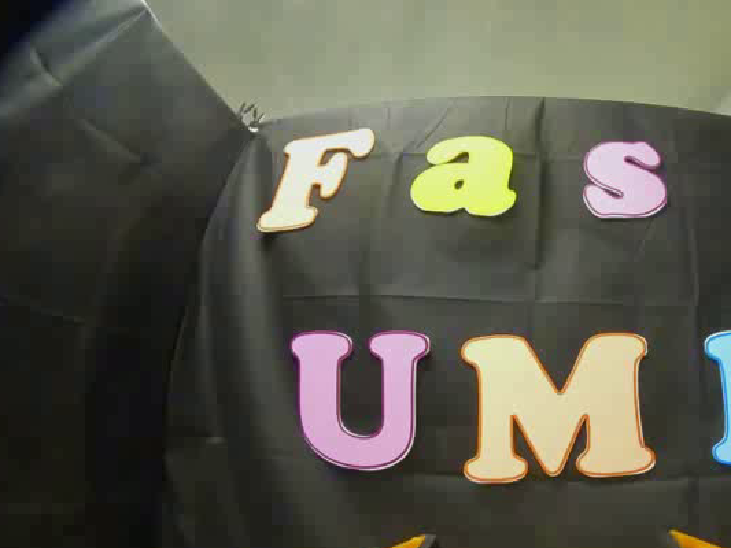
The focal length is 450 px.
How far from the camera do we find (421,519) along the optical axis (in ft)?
2.28

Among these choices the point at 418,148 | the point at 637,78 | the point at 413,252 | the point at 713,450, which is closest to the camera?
the point at 713,450

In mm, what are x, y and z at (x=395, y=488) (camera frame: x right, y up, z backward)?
(26, -450, -735)

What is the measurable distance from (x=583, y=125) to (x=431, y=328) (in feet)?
2.12

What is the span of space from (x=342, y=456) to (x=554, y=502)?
0.42 meters

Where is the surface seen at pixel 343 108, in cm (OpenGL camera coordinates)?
(-10.8, 53.0, -118.4)

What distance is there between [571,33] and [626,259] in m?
1.28

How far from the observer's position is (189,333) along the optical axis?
3.373 ft

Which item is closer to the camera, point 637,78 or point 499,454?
point 499,454

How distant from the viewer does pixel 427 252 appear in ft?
2.91

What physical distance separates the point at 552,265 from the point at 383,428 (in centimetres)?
48.3

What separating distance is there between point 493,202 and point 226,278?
662mm

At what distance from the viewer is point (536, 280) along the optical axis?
0.78 m

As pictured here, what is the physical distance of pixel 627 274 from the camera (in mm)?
705

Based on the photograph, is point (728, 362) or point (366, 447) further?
point (366, 447)

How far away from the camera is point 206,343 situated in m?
1.03

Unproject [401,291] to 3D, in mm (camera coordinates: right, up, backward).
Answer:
(71, -39, -867)

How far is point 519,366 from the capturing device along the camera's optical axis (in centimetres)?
71.3

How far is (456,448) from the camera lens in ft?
2.34

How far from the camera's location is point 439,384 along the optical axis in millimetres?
764

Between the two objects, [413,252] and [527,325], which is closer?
[527,325]

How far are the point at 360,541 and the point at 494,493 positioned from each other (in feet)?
1.04

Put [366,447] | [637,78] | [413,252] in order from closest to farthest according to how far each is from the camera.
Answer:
[366,447] < [413,252] < [637,78]
